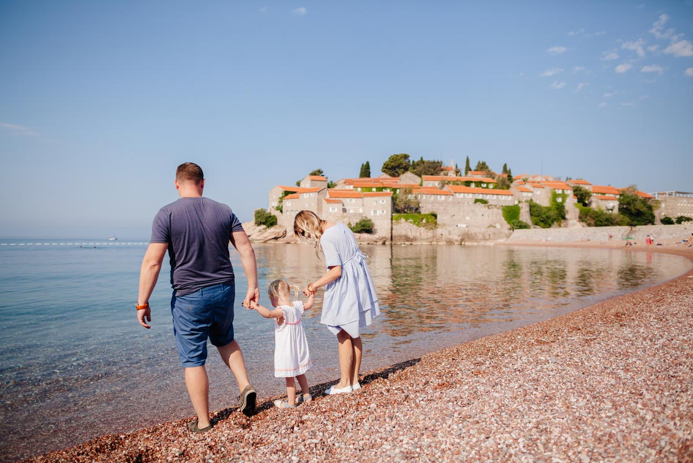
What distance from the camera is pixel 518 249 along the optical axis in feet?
179

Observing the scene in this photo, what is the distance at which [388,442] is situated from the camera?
3240 mm

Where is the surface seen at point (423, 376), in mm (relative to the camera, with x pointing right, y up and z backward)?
(984, -1852, -5167)

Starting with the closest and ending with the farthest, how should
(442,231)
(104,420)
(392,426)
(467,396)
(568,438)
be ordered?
(568,438) → (392,426) → (467,396) → (104,420) → (442,231)

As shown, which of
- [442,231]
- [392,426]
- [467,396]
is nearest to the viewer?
[392,426]

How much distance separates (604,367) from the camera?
4.78 meters

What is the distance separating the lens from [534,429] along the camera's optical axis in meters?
3.22

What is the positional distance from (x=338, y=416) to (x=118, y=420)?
3.09 meters

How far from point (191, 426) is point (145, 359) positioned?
443cm

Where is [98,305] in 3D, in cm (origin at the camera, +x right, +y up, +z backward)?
(-889, -265, -1440)

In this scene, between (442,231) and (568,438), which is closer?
(568,438)

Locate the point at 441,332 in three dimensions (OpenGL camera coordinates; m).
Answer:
(2.21, -2.35, -9.43)

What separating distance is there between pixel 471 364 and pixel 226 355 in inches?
132

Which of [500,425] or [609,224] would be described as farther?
[609,224]

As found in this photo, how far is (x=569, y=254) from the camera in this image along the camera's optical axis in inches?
1579

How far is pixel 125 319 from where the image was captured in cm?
1189

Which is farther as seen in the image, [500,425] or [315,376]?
[315,376]

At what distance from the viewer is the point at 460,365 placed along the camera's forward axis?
5.57 m

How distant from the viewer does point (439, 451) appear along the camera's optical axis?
119 inches

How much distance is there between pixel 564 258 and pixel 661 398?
35.6 metres

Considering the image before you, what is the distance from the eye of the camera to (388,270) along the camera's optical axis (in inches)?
1013

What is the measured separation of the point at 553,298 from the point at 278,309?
13.0 m

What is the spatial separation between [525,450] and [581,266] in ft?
91.4
